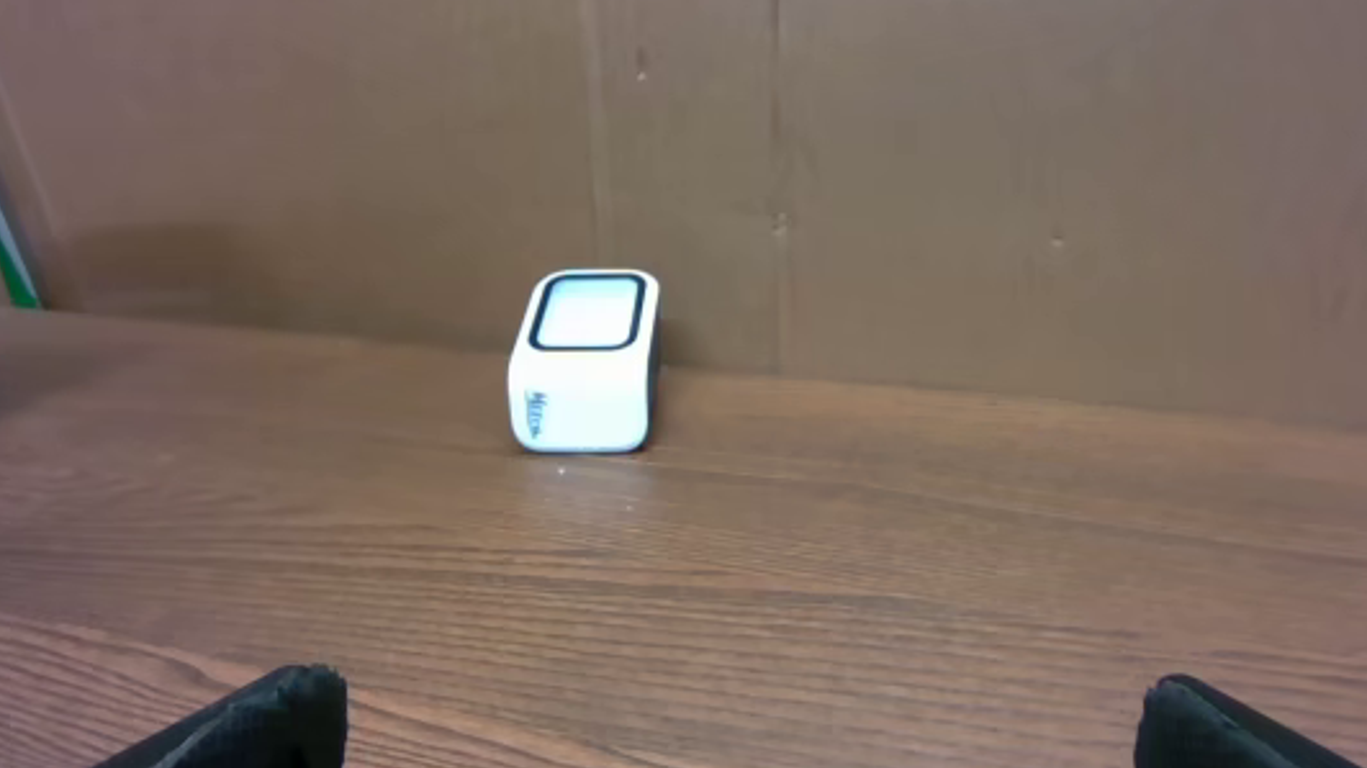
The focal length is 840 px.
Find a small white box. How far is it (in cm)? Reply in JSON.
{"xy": [589, 363], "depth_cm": 52.7}
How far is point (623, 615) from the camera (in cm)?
39.8
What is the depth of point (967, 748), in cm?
32.2
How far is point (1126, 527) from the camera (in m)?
0.46
